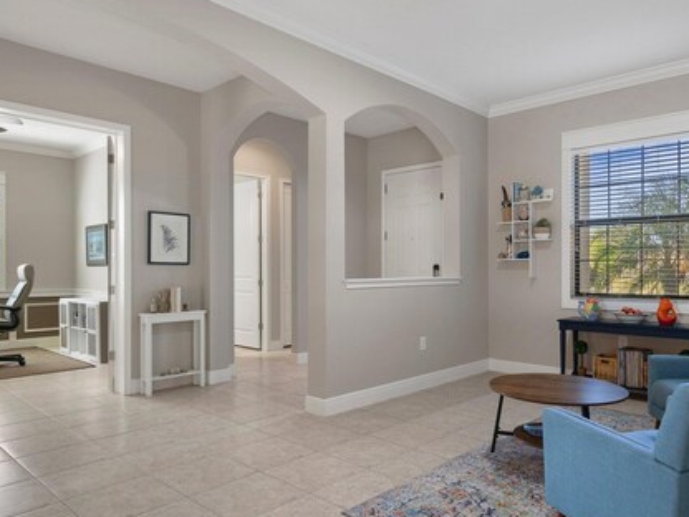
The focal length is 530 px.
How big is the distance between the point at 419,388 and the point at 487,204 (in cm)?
216

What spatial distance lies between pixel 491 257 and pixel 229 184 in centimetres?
285

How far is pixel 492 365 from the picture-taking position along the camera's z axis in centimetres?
558

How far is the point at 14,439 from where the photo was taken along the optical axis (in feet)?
12.1

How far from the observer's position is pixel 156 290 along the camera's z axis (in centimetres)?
514

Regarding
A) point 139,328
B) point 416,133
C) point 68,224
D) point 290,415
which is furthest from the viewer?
point 68,224

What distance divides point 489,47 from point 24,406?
15.7ft

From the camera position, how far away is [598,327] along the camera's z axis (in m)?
4.42

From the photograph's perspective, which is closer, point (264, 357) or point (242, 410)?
point (242, 410)

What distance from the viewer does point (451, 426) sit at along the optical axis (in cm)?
370

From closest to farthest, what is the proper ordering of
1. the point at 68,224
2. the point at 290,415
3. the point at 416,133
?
1. the point at 290,415
2. the point at 416,133
3. the point at 68,224

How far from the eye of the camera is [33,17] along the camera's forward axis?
3.91 meters

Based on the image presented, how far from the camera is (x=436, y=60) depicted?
176 inches

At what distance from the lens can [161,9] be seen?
126 inches

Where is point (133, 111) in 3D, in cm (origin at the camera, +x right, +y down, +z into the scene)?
(-189, -132, 501)

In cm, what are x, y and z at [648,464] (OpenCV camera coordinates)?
(97, 65, 158)

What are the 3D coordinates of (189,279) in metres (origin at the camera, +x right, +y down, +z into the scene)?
(-1.52, 0.21, 5.39)

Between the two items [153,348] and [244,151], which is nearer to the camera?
[153,348]

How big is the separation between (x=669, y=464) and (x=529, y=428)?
169 cm

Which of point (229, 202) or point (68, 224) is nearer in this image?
point (229, 202)

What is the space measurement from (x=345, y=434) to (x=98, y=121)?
3.38 metres

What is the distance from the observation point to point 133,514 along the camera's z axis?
8.24 feet

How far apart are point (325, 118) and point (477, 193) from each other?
2.15m
